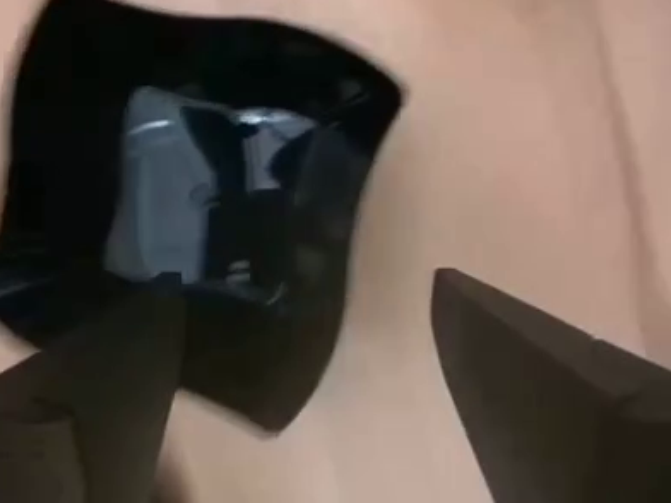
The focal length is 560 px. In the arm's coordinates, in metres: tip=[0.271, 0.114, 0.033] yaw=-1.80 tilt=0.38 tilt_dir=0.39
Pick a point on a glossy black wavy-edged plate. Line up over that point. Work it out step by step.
Glossy black wavy-edged plate: at (187, 221)
Going straight down, the gripper lands at: (314, 290)
Offset right in the picture: about -0.026 m
Offset up in the picture: about 0.014 m
Picture right, in the arm's axes = (cos(yaw), sin(yaw)) = (cos(-1.80), sin(-1.80)) = (-0.227, -0.974)
Picture up, in the arm's axes = (-sin(yaw), cos(yaw)) = (0.974, -0.227)
Move = offset right * picture right + offset up * picture up = -0.026 * (-0.227, -0.974) + 0.014 * (0.974, -0.227) = (0.020, 0.022) m
Target = tip + move = (0.271, 0.114) + (0.020, 0.022) = (0.291, 0.136) m
Length of the move = sqrt(0.020^2 + 0.022^2) = 0.030 m
Lined up already (within 0.02 m)? 0.030 >= 0.02, so no
